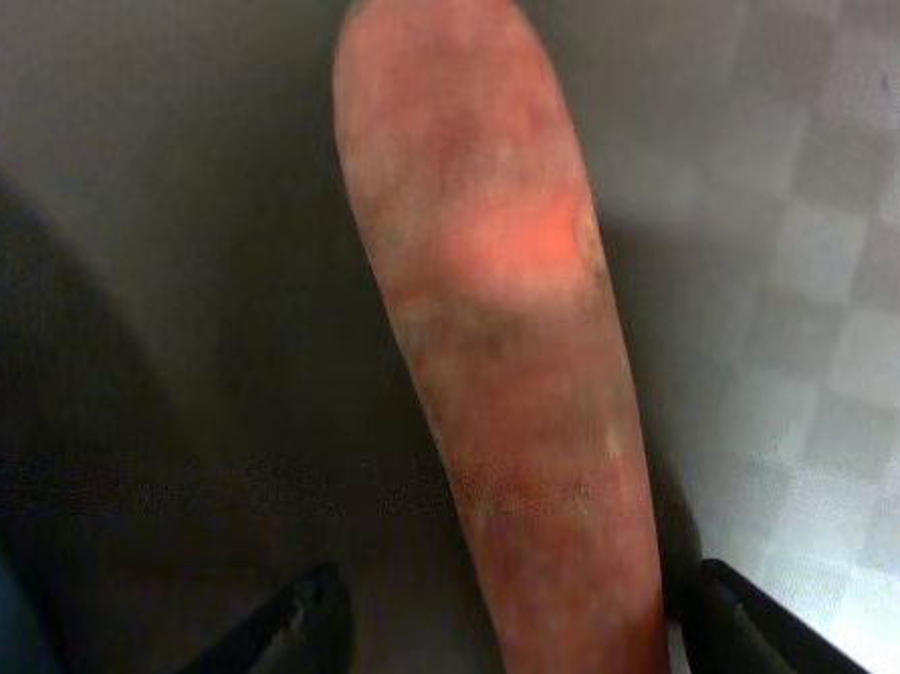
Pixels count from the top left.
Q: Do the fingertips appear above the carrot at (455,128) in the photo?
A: no
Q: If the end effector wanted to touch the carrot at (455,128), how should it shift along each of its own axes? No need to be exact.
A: left 6 mm; up 64 mm; forward 8 mm
